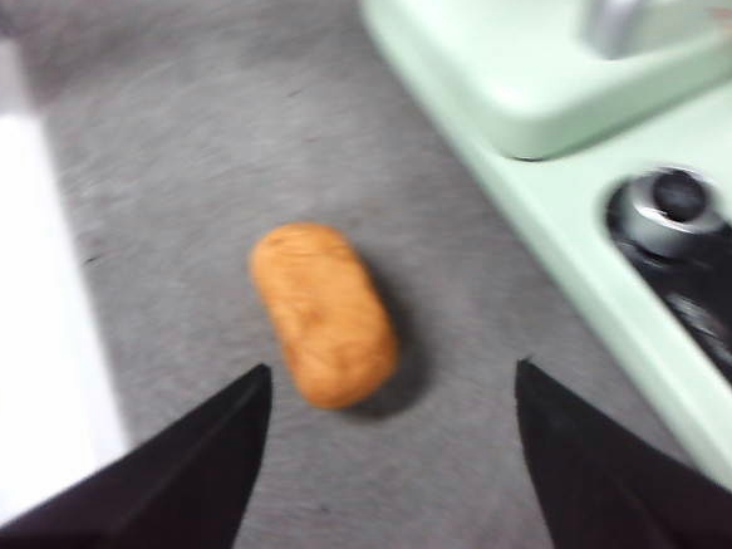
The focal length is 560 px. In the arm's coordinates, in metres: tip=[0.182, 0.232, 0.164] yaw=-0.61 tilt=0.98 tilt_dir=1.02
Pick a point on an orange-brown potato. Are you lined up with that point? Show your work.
Orange-brown potato: pixel (329, 319)
Going straight down, the gripper lands at: (418, 508)
Error right in the image ≈ -0.034 m
Error up in the image ≈ 0.062 m
Image right, in the arm's axes = (cos(yaw), sin(yaw)) = (cos(-0.61), sin(-0.61)) = (0.820, -0.573)
Image up, in the arm's axes = (-sin(yaw), cos(yaw)) = (0.573, 0.820)
Move = error right × image right + error up × image up = -0.034 × (0.820, -0.573) + 0.062 × (0.573, 0.820) = (0.008, 0.070) m
Target = tip + move = (0.182, 0.232) + (0.008, 0.070) = (0.190, 0.302) m
Distance to move = √(0.008² + 0.070²) = 0.070 m
Lined up (within 0.02 m)? 0.070 ≥ 0.02, so no
